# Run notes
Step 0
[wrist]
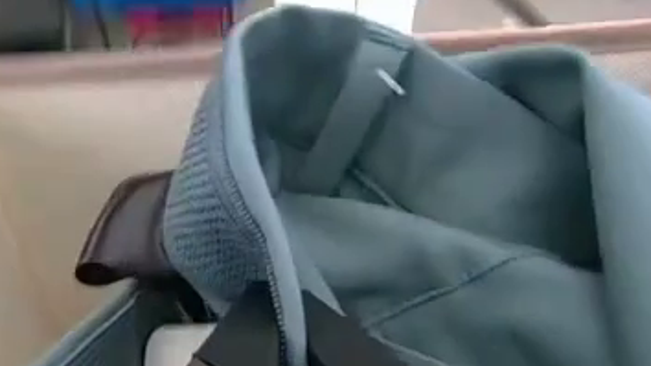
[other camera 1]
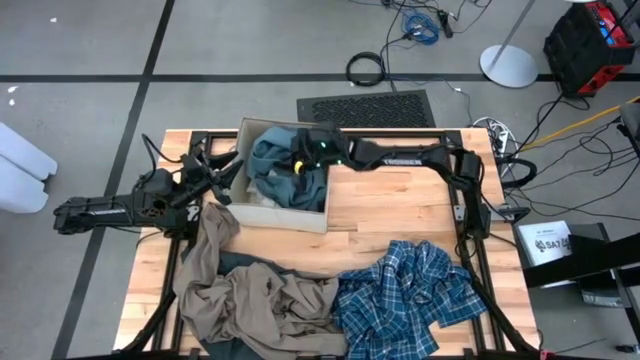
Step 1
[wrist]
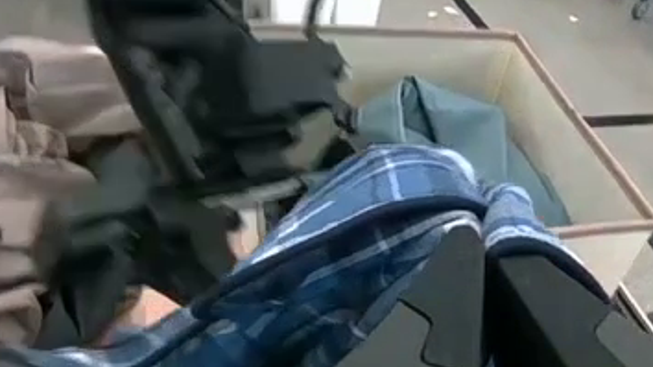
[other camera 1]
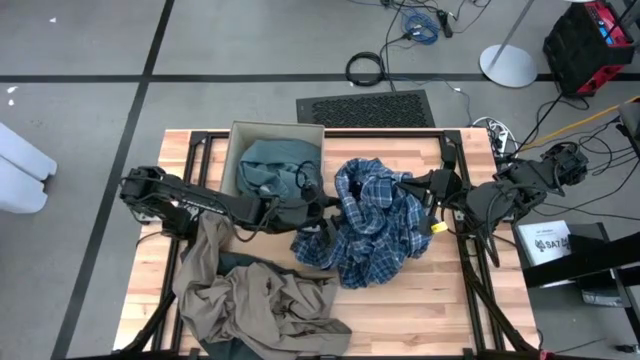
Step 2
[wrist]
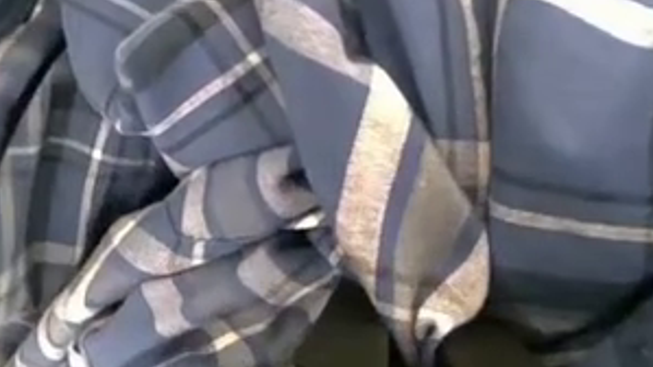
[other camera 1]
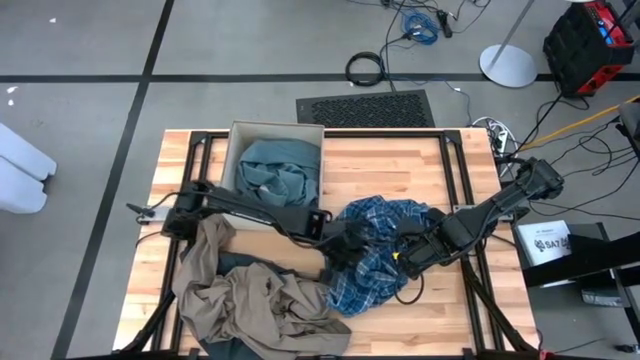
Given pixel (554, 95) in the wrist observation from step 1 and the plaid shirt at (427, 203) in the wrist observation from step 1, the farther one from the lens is pixel (554, 95) in the wrist observation from step 1.
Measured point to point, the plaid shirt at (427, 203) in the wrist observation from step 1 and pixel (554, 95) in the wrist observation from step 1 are 47.8 cm apart.
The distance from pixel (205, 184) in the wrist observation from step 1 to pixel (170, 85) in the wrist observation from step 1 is 5.2 cm.
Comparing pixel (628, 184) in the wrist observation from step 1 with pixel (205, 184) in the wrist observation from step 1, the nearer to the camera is pixel (205, 184) in the wrist observation from step 1.
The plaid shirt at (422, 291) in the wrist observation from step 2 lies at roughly 8.7 cm from the camera.
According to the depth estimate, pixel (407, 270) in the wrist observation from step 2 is 8.8 cm from the camera.
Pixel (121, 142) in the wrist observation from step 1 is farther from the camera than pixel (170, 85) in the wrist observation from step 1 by 34.3 cm.
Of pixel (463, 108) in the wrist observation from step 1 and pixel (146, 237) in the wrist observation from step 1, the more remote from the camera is pixel (463, 108) in the wrist observation from step 1.
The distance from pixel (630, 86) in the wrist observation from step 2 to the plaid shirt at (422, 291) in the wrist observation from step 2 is 3.7 cm.
